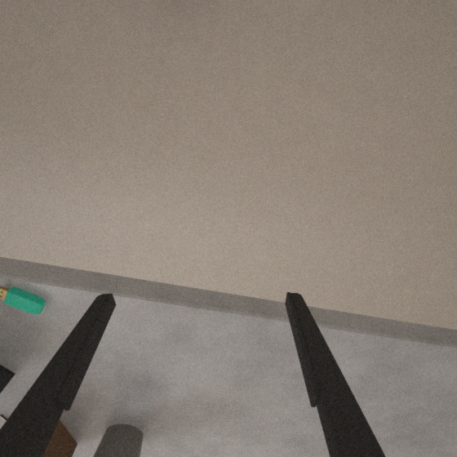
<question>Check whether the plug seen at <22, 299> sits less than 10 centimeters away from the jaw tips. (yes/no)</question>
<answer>No.</answer>
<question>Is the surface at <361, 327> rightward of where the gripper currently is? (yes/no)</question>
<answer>Yes.</answer>
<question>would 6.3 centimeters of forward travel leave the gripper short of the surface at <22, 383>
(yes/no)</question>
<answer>Yes.</answer>
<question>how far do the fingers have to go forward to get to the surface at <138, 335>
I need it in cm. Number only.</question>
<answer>11</answer>
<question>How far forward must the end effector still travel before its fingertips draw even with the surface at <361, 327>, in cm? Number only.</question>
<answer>11</answer>
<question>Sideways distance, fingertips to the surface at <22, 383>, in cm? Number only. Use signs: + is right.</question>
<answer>-25</answer>
